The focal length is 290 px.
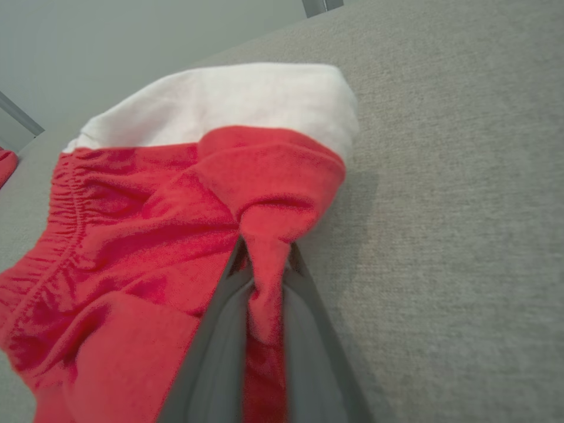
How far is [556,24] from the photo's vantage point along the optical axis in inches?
5.89

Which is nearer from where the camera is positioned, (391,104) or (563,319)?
(563,319)

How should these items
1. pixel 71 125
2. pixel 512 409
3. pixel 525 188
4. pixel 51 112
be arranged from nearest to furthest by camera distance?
1. pixel 512 409
2. pixel 525 188
3. pixel 71 125
4. pixel 51 112

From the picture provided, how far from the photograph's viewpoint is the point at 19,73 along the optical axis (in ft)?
2.343

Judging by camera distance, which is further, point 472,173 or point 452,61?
point 452,61

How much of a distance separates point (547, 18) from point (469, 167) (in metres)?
0.109

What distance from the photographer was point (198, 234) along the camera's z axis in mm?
126

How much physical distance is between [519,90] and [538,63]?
0.068ft

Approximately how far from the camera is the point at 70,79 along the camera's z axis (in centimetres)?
70.7

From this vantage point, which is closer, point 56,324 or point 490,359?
point 490,359

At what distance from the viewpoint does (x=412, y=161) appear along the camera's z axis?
0.433 feet

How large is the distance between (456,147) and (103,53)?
2.601ft

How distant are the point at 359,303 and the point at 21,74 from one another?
1.055 m

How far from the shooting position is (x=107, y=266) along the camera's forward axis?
13.2 cm

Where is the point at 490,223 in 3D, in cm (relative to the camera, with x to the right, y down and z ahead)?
(7.4, 0.4, 10.8)

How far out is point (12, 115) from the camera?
83.0 cm

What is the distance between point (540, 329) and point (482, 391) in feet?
0.082

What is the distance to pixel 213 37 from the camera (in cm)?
57.8

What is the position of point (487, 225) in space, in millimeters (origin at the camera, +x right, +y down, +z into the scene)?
(72, 5, 108)

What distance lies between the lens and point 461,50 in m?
0.161

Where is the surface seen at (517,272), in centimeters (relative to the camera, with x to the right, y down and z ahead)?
(7.5, 2.0, 9.8)

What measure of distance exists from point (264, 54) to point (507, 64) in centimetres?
17.9

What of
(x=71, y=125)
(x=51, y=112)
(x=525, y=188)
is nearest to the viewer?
(x=525, y=188)
